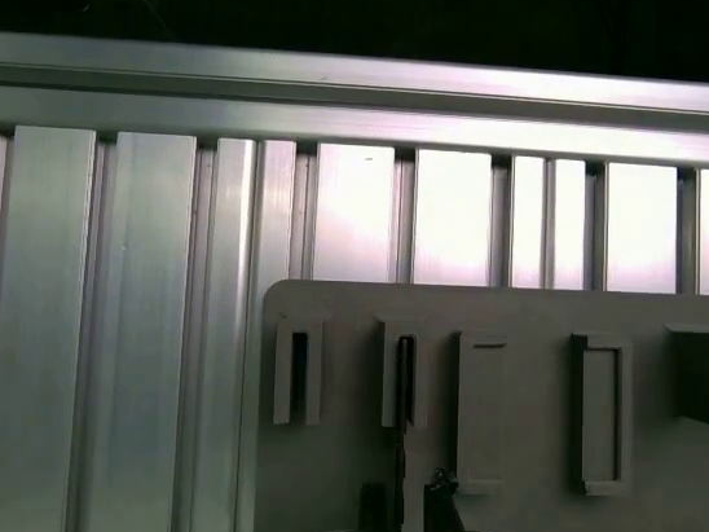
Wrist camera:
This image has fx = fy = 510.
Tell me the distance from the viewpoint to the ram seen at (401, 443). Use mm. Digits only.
168
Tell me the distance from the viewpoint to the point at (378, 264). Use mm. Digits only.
202
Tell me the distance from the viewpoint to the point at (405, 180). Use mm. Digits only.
207
